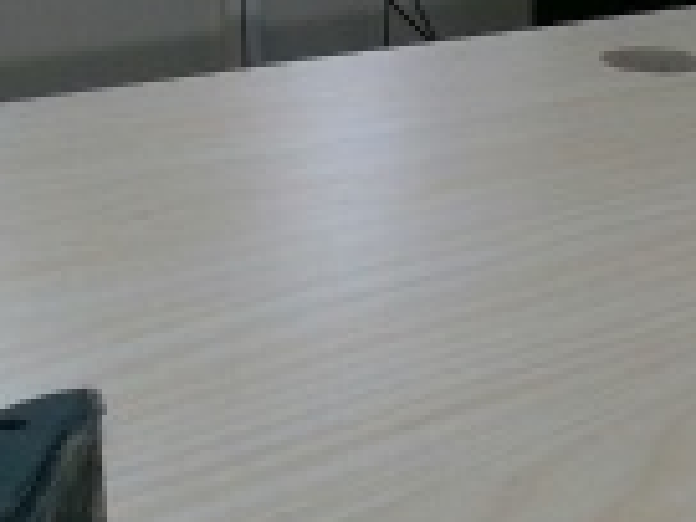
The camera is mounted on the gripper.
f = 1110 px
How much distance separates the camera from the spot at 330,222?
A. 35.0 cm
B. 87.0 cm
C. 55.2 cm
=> A
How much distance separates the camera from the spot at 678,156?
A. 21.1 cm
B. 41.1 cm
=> B
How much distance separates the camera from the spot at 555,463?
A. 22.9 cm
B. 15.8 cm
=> A
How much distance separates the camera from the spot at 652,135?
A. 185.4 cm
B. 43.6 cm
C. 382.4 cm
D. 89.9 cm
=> B
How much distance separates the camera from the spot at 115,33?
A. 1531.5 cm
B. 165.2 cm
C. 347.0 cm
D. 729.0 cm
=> B
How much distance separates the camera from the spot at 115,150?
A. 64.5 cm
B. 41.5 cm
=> B
